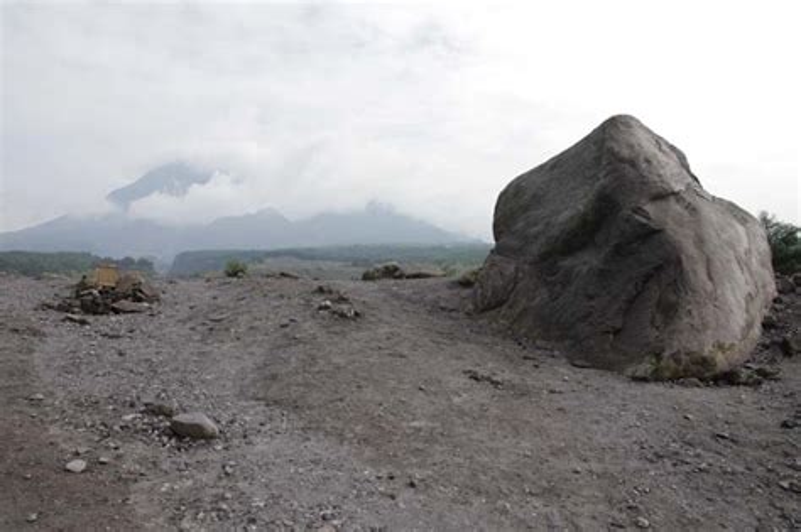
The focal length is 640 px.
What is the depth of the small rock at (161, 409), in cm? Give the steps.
Edge pixels: (144, 406), (175, 411)
Physical size: about 39.6 cm
Apparent size = sqrt((175 - 144)^2 + (411 - 406)^2) = 31 px
Depth = focal length * physical size / apparent size = 640 * 39.6 / 31 = 817.5 cm
